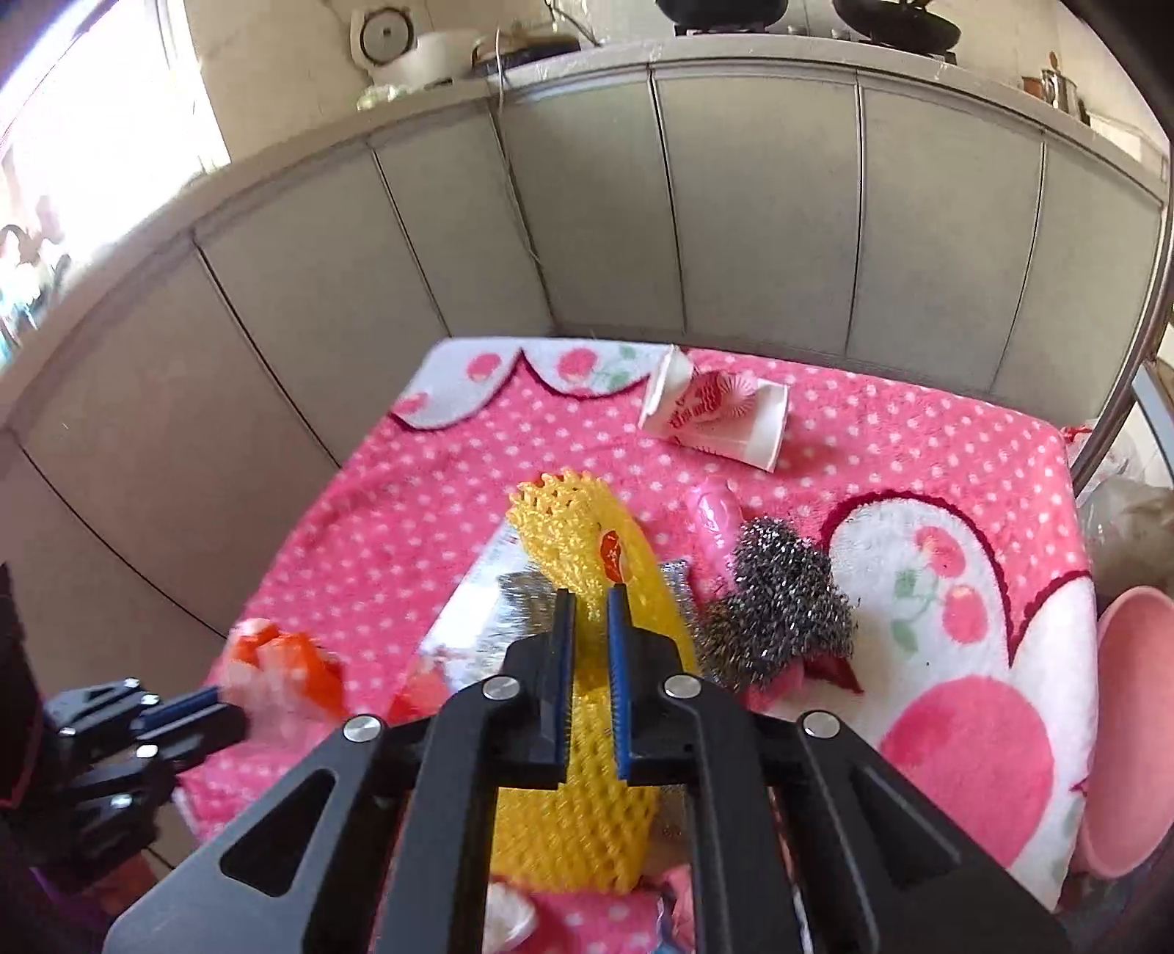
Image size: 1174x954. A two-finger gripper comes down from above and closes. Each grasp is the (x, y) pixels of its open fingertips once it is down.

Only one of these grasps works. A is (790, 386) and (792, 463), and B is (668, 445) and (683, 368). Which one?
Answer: B

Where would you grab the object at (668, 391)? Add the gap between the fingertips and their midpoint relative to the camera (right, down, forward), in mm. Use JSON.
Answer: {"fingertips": [[639, 401], [794, 407]], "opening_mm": 90, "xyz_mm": [72, -46, 246]}

